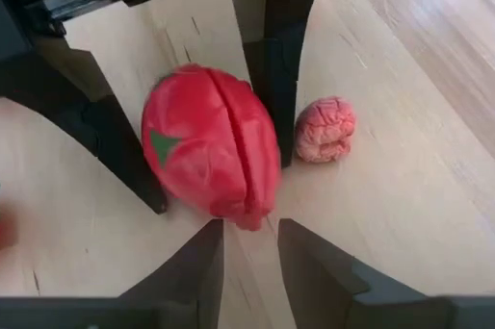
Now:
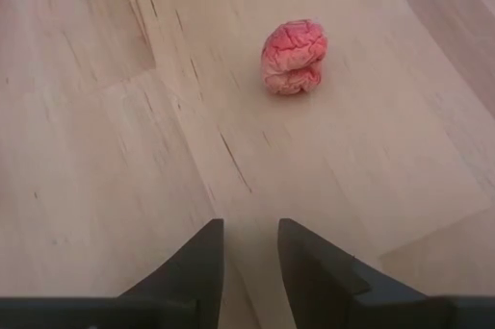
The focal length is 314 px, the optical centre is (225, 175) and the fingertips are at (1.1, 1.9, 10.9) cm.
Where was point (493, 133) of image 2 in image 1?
out of view
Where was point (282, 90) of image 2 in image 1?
[314, 160]
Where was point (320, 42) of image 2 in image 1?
[350, 120]
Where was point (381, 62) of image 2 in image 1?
[406, 133]
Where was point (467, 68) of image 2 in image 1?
[489, 140]
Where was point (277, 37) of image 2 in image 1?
[311, 115]
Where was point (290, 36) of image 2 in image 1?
[322, 114]
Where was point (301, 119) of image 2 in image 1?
[330, 184]
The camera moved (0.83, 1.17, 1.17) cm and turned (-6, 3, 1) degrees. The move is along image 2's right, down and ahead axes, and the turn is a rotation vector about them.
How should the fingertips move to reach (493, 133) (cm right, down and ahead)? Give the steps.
Match in image 1: out of view, so can't triangulate
Depth ≈ 11.7 cm
Right of the camera ≈ 10.2 cm
Down from the camera ≈ -1.6 cm
Offset = (right, down, depth) - fingertips = (10.2, -1.6, 11.7) - (1.1, 1.9, 10.9) = (9.1, -3.5, 0.8) cm
Is that point where the fingertips would close? no
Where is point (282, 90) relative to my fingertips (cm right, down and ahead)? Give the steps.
Match in image 1: (314, 160)
Lens distortion: small
With the camera's turn undone = (314, 160) rotated by (6, -3, -1) degrees = (297, 126)
Parallax in y = 126 - 90 = 36 px
Pixels from centre = 126 - 175 = -49 px
Depth = (focal length · move down - pixels from centre · move ahead) / parallax = (314 · 1.17 - (-49) · 1.17) / 36 = (367.38 - (-57.33)) / 36 = 424.71 / 36 = 11.8 cm
Right of the camera = (x - centre x) · depth / focal length = (282 - 225) · 11.8 / 314 = 2.1 cm
Down from the camera = (y - centre y) · depth / focal length = (90 - 175) · 11.8 / 314 = -3.2 cm
Offset = (right, down, depth) - fingertips = (2.1, -3.2, 11.8) - (1.1, 1.9, 10.9) = (1.0, -5.1, 0.9) cm
Is that point where the fingertips would close? no
